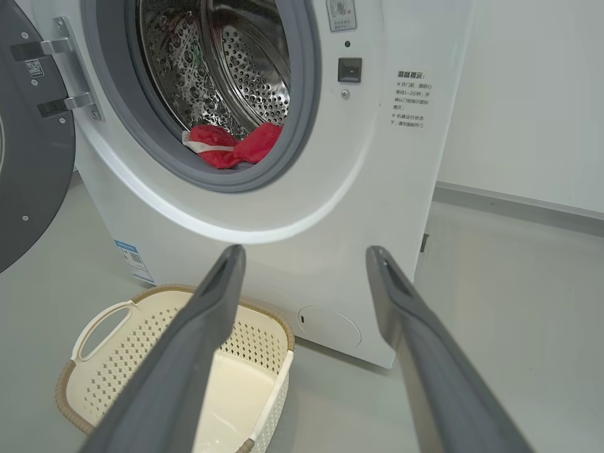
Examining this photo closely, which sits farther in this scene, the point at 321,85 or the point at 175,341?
the point at 321,85

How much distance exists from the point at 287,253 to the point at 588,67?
27.84 inches

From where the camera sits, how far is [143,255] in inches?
22.82

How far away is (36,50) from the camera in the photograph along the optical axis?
35.3 centimetres

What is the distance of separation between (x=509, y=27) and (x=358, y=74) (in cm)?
56.7

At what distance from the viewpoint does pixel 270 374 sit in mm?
488

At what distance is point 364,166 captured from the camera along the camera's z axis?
303 millimetres

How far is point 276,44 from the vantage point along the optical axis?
0.587 meters

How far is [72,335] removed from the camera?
1.886 feet

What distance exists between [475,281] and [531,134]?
366 mm

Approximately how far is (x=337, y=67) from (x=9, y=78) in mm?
379

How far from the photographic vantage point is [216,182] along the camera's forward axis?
16.37 inches

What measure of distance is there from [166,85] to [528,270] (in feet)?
2.673

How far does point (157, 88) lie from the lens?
463mm

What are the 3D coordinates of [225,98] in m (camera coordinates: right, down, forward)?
(-0.170, -0.284, 0.675)

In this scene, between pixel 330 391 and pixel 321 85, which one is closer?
pixel 321 85

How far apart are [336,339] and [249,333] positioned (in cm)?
13.8

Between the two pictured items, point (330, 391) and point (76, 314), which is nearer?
point (330, 391)

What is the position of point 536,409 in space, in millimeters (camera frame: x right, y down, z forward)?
(349, 272, 456)

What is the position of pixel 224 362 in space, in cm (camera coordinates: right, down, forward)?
(-13.0, 23.0, 51.6)

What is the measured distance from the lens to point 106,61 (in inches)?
14.82

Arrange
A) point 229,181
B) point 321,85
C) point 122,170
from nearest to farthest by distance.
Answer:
point 321,85 < point 229,181 < point 122,170

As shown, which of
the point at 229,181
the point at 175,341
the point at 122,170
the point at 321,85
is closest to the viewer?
the point at 175,341
